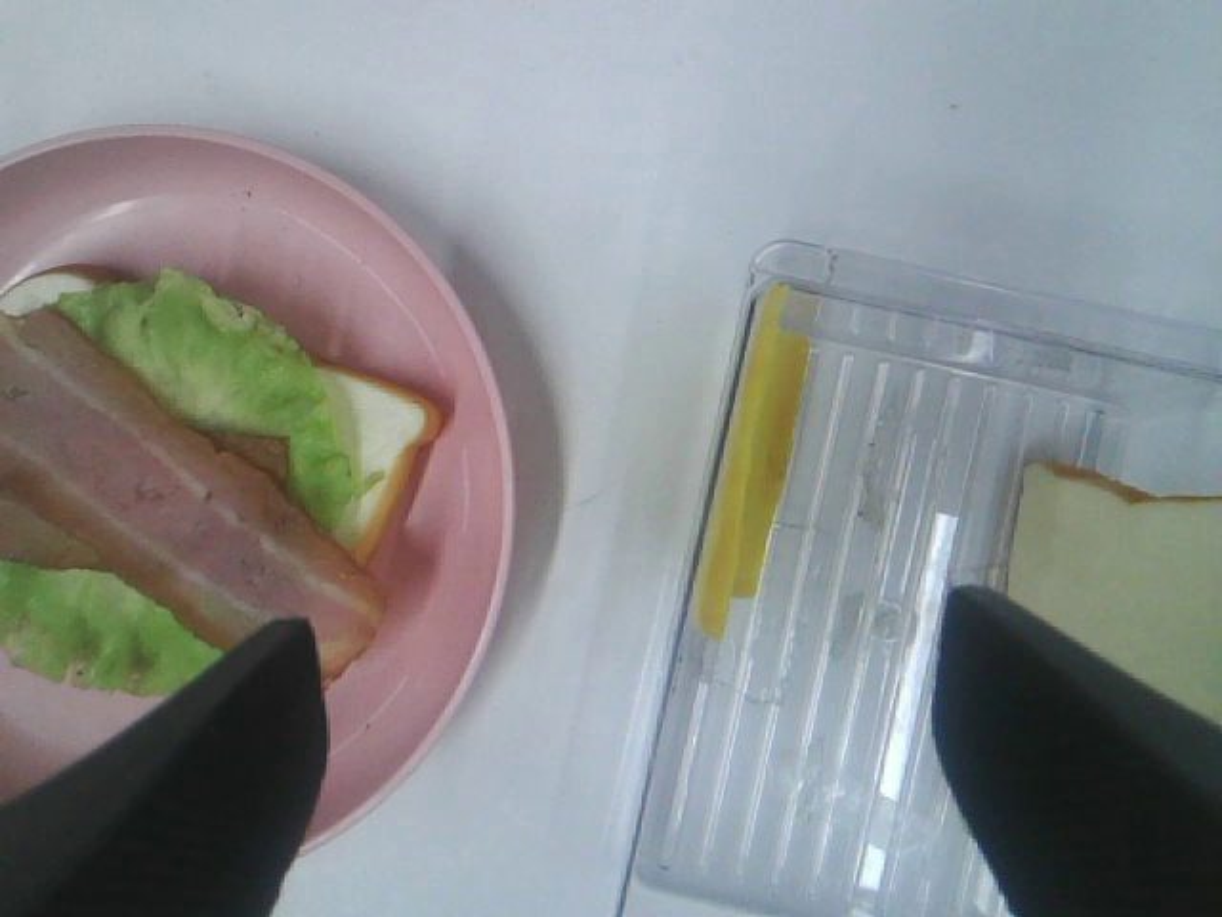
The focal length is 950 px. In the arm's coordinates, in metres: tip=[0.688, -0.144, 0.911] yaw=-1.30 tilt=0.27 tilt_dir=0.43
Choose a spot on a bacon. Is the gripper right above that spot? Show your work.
Bacon: pixel (176, 514)
Where the gripper would land: (622, 472)
Error right in the picture ~ -0.121 m
Error up in the picture ~ -0.008 m
Picture right, in the arm's axes = (cos(yaw), sin(yaw)) = (cos(-1.30), sin(-1.30)) = (0.267, -0.964)
Picture up, in the arm's axes = (-sin(yaw), cos(yaw)) = (0.964, 0.267)
Move = error right * picture right + error up * picture up = -0.121 * (0.267, -0.964) + (-0.008) * (0.964, 0.267) = (-0.040, 0.115) m
Goal = tip + move = (0.688, -0.144) + (-0.040, 0.115) = (0.648, -0.029) m
Length of the move = sqrt((-0.040)**2 + 0.115**2) = 0.122 m
Lined up (within 0.02 m)? 0.122 >= 0.02, so no
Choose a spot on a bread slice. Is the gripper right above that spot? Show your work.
Bread slice: pixel (1114, 562)
Where the gripper would land: (622, 472)
Error right in the picture ~ 0.126 m
Error up in the picture ~ -0.015 m
Picture right, in the arm's axes = (cos(yaw), sin(yaw)) = (cos(-1.30), sin(-1.30)) = (0.267, -0.964)
Picture up, in the arm's axes = (-sin(yaw), cos(yaw)) = (0.964, 0.267)
Move = error right * picture right + error up * picture up = 0.126 * (0.267, -0.964) + (-0.015) * (0.964, 0.267) = (0.019, -0.125) m
Goal = tip + move = (0.688, -0.144) + (0.019, -0.125) = (0.707, -0.269) m
Length of the move = sqrt(0.019**2 + (-0.125)**2) = 0.126 m
Lined up (within 0.02 m)? 0.126 >= 0.02, so no
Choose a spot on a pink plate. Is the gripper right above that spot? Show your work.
Pink plate: pixel (226, 209)
Where the gripper would land: (622, 472)
Error right in the picture ~ -0.117 m
Error up in the picture ~ 0.078 m
Picture right, in the arm's axes = (cos(yaw), sin(yaw)) = (cos(-1.30), sin(-1.30)) = (0.267, -0.964)
Picture up, in the arm's axes = (-sin(yaw), cos(yaw)) = (0.964, 0.267)
Move = error right * picture right + error up * picture up = -0.117 * (0.267, -0.964) + 0.078 * (0.964, 0.267) = (0.044, 0.134) m
Goal = tip + move = (0.688, -0.144) + (0.044, 0.134) = (0.732, -0.010) m
Length of the move = sqrt(0.044**2 + 0.134**2) = 0.141 m
Lined up (within 0.02 m)? 0.141 >= 0.02, so no
